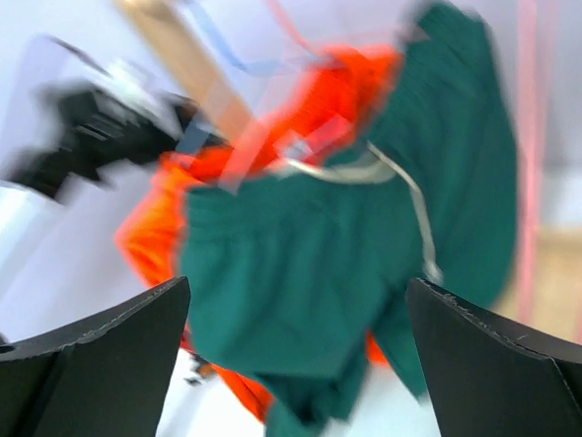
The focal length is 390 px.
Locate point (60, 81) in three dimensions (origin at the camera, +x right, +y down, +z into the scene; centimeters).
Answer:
(-45.5, -27.1, 76.8)

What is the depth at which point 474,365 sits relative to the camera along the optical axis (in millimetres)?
96

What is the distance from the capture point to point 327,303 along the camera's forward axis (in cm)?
40.7

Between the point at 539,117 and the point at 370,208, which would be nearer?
the point at 370,208

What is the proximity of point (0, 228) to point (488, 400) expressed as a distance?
1.703 ft

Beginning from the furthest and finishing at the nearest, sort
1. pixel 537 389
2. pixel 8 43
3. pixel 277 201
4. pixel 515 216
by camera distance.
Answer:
pixel 8 43 > pixel 515 216 > pixel 277 201 > pixel 537 389

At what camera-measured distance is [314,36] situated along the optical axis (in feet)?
2.327

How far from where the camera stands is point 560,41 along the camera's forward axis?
1.725 feet

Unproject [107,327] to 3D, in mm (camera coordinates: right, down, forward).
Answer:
(-43, 25, 90)

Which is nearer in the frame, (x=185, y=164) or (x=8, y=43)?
(x=185, y=164)

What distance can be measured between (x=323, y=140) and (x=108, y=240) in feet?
2.128

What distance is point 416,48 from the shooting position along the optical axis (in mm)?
372

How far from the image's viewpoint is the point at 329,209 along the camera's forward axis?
14.52 inches

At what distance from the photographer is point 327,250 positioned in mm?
384

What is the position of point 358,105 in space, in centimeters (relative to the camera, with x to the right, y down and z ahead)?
(7.0, -11.7, 39.7)

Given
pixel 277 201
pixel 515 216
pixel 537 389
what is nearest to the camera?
pixel 537 389

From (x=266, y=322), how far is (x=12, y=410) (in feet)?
1.071

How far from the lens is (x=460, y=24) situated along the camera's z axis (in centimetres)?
39.0

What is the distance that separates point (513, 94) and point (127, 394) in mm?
707

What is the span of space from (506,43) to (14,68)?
2.753 ft

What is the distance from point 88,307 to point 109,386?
0.879 m

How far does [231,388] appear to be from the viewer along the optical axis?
589 millimetres

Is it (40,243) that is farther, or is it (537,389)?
(40,243)
